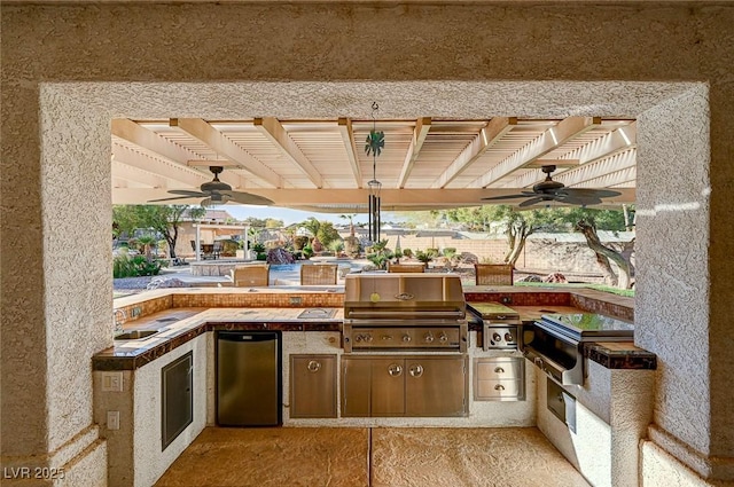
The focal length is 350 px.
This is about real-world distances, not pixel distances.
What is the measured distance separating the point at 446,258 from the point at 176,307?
9.75 m

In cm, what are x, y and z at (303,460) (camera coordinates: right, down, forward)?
(-49, 166, 266)

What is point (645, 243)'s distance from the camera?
217 cm

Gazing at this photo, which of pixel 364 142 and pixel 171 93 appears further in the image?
pixel 364 142

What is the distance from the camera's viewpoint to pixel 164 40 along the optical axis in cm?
183

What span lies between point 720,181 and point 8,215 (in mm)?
3689

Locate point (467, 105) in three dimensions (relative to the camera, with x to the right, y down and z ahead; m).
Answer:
(0.60, -0.83, 2.08)

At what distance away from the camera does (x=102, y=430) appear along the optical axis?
216 cm

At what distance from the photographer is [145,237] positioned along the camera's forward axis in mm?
14977

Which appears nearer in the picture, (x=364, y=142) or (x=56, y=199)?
(x=56, y=199)

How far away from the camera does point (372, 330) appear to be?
2.98m

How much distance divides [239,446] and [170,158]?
310 centimetres

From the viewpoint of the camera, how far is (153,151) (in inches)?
142

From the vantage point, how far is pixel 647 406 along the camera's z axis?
82.7 inches

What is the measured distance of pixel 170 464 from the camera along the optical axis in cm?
258

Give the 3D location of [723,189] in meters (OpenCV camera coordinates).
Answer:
(1.82, -0.28, 1.78)

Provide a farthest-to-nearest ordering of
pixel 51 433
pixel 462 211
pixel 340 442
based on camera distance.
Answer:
1. pixel 462 211
2. pixel 340 442
3. pixel 51 433

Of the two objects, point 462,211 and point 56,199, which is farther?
point 462,211

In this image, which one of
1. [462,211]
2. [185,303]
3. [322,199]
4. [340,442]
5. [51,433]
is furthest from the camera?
[462,211]

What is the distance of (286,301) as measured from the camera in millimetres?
3668

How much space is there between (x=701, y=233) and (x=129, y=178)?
6928 millimetres

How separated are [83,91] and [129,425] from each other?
1.99m

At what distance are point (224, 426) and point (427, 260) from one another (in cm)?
441
